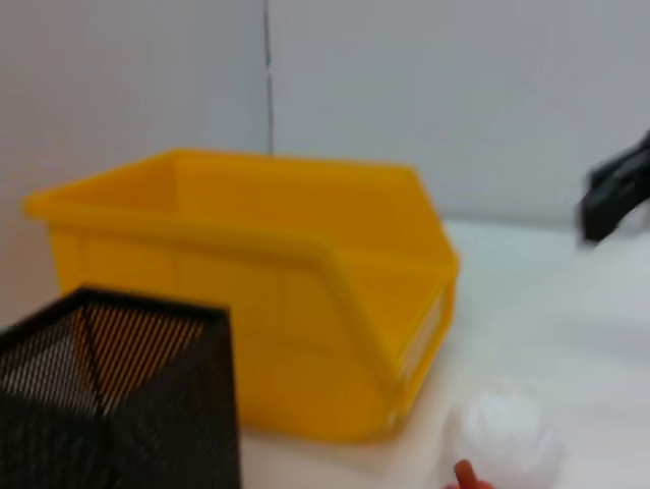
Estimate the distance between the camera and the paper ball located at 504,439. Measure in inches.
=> 11.3 inches
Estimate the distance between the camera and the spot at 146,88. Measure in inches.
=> 20.6 inches
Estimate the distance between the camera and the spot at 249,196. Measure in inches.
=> 17.2 inches
